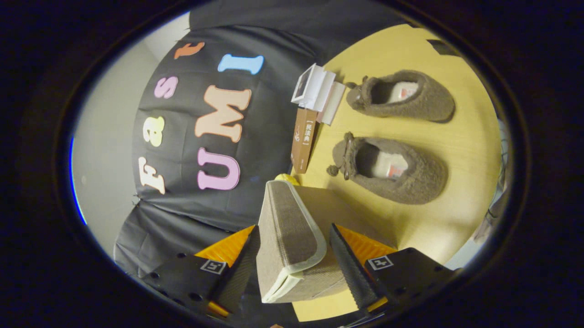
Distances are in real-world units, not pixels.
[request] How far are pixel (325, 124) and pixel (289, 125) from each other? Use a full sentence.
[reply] Going straight from pixel (325, 124) to pixel (289, 125) covers 0.433m.
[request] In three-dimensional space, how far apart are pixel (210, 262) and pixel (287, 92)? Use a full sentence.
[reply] The straight-line distance between pixel (210, 262) and pixel (287, 92) is 0.975m.
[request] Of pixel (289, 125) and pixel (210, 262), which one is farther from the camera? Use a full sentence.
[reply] Of pixel (210, 262) and pixel (289, 125), the one farther from the camera is pixel (289, 125).
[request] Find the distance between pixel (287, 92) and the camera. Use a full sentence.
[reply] Pixel (287, 92) appears at a camera distance of 0.815m.
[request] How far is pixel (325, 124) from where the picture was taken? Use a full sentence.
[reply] Judging by eye, pixel (325, 124) is 0.503m from the camera.
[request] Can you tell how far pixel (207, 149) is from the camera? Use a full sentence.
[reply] The depth of pixel (207, 149) is 0.824m.
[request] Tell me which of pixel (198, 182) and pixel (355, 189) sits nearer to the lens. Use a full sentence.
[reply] Weighing pixel (198, 182) against pixel (355, 189) for camera distance, the nearer is pixel (355, 189).
